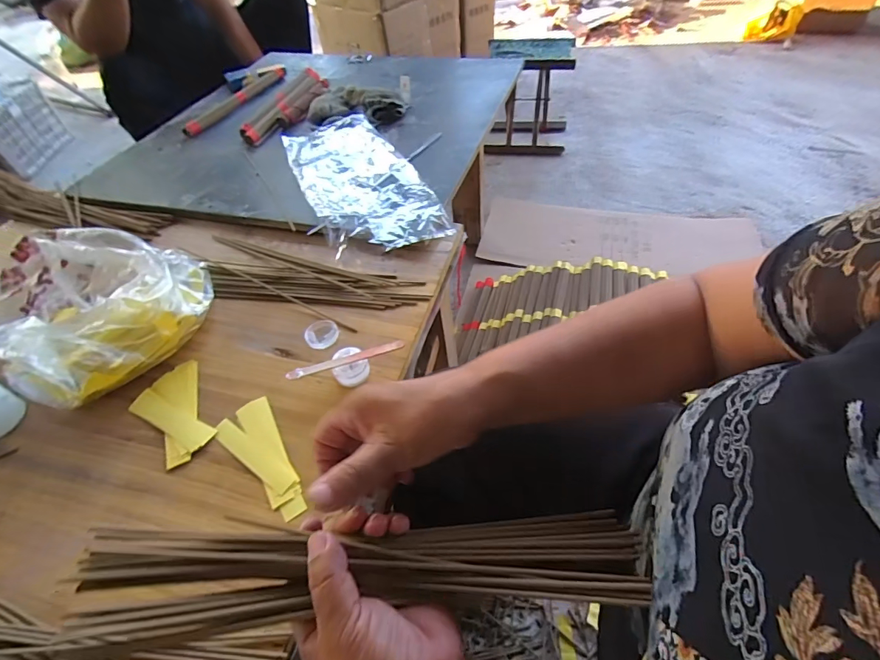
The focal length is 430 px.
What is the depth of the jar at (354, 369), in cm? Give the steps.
Endpoints: (350, 346), (350, 388)
True size ≈ 4.4 cm
Size in pixels = 388 − 346 = 42 px
Distance = focal length × true size ÷ size in pixels = 430 × 4.4 ÷ 42 = 45.0 cm
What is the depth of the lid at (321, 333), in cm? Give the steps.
Endpoints: (303, 334), (339, 334)
True size ≈ 4.2 cm
Size in pixels = 339 − 303 = 36 px
Distance = focal length × true size ÷ size in pixels = 430 × 4.2 ÷ 36 = 50.2 cm
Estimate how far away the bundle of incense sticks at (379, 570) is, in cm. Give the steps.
Endpoints: (78, 588), (635, 570)
True size ≈ 32.3 cm
Size in pixels = √((635 − 78)² + (588 − 570)²) = 557 px
Distance = focal length × true size ÷ size in pixels = 430 × 32.3 ÷ 557 = 24.9 cm
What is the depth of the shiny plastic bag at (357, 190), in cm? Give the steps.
Endpoints: (338, 119), (397, 249)
True size ≈ 22.6 cm
Size in pixels = √((397 − 338)² + (249 − 119)²) = 143 px
Distance = focal length × true size ÷ size in pixels = 430 × 22.6 ÷ 143 = 68.0 cm
